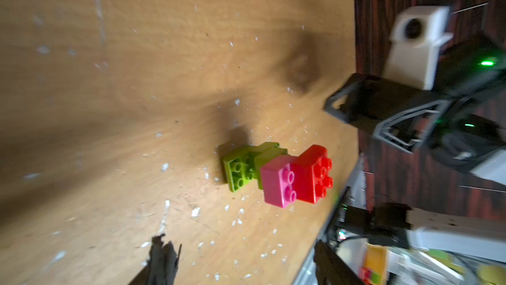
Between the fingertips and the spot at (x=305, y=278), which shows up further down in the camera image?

the spot at (x=305, y=278)

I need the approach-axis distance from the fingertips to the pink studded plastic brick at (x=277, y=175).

approx. 6.1 cm

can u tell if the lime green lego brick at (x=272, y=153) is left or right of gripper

right

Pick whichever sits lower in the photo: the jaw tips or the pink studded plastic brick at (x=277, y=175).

the jaw tips

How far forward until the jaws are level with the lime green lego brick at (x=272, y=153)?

approx. 10.6 cm

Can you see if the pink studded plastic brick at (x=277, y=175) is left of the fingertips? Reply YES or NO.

NO

